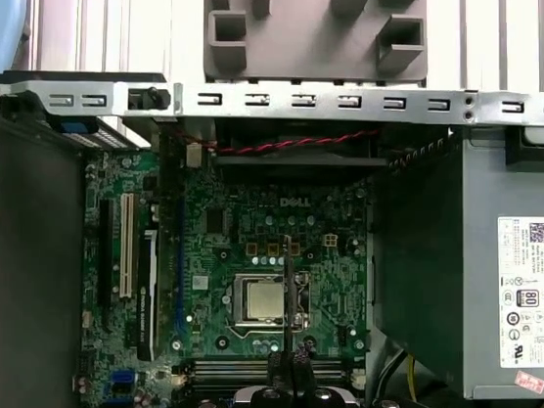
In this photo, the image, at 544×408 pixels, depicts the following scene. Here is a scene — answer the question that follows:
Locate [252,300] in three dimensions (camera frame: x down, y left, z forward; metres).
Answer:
(0.082, 0.016, 0.327)

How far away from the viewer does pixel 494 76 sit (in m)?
0.372

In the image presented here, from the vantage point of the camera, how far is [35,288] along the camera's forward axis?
9.73 inches

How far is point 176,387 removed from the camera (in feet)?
1.009

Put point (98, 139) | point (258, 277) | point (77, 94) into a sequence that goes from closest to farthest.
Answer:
1. point (77, 94)
2. point (98, 139)
3. point (258, 277)

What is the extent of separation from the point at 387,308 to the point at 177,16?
1.043ft

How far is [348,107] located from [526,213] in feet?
0.363

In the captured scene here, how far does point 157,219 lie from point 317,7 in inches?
9.63

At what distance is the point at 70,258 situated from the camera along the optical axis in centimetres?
30.7

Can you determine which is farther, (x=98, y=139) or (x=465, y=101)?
(x=98, y=139)

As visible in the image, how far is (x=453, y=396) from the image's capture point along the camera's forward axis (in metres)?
0.347

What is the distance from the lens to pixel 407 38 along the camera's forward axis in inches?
13.62

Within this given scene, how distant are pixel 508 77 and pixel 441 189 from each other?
22.4 cm

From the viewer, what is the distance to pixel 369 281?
0.345 metres

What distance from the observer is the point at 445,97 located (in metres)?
0.189

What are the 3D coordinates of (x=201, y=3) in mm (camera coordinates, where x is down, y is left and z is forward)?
(-185, 66, 361)

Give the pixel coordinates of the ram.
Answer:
(288, 299)

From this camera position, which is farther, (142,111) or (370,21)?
(370,21)

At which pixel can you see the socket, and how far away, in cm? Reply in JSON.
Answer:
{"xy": [261, 303], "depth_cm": 32.7}
